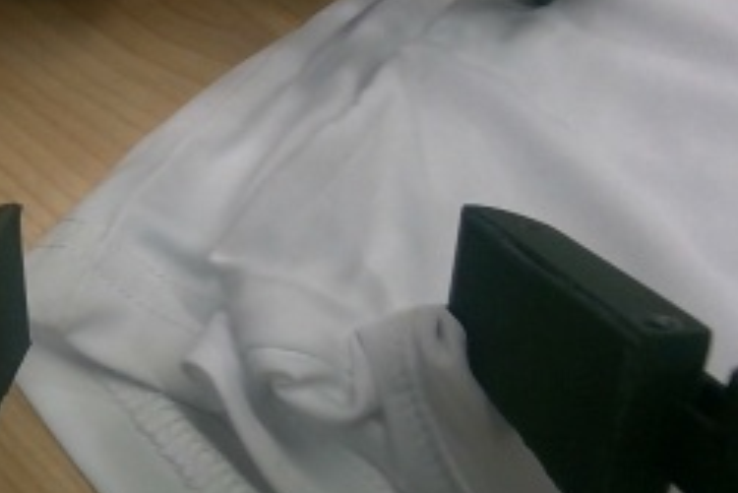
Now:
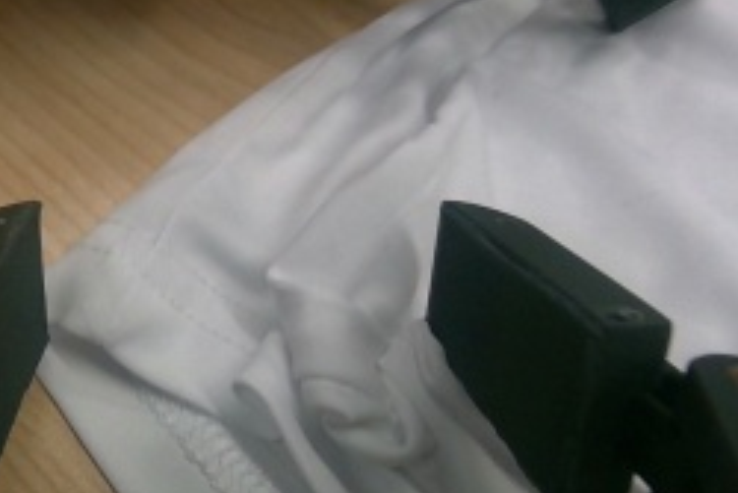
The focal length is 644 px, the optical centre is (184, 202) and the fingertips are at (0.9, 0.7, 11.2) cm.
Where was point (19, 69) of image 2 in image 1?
out of view
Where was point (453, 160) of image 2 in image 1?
[379, 138]
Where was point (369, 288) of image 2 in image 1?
[306, 262]
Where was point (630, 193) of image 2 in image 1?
[546, 161]
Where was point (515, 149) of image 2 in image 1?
[439, 125]
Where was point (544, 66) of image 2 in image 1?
[471, 44]
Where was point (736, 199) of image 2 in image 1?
[649, 161]
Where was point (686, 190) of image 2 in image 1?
[600, 155]
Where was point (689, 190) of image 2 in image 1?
[603, 155]
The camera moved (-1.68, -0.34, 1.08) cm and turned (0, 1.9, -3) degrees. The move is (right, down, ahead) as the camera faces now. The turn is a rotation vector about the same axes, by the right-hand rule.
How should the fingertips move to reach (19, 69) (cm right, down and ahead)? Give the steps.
Same point in image 1: out of view, so can't triangulate
Depth ~ 14.7 cm
Right of the camera = (x - centre x) * depth / focal length = (19 - 184) * 14.7 / 644 = -3.8 cm
Down from the camera = (y - centre y) * depth / focal length = (69 - 202) * 14.7 / 644 = -3.0 cm
From the fingertips = (right, down, depth) - fingertips = (-3.8, -3.0, 14.7) - (0.9, 0.7, 11.2) = (-4.7, -3.7, 3.5) cm
If I closed now, would that point be between the fingertips? no
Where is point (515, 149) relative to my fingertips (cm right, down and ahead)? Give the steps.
Same point in image 1: (439, 125)
Lens distortion: small
Corrected for the turn = (439, 125) rotated by (0, -1.9, 3) degrees = (418, 139)
Shift in x = 418 - 515 = -97 px
Pixels from centre = 418 - 184 = 234 px
Depth = (focal length * move right - pixels from centre * move ahead) / shift = (644 * (-1.68) - 234 * 1.08) / (-97) = (-1081.92 - 252.72) / (-97) = -1334.64 / (-97) = 13.8 cm
Right of the camera = (x - centre x) * depth / focal length = (515 - 184) * 13.8 / 644 = 7.1 cm
Down from the camera = (y - centre y) * depth / focal length = (149 - 202) * 13.8 / 644 = -1.1 cm
From the fingertips = (right, down, depth) - fingertips = (7.1, -1.1, 13.8) - (0.9, 0.7, 11.2) = (6.2, -1.8, 2.6) cm
If I closed now, would that point be between the fingertips? no
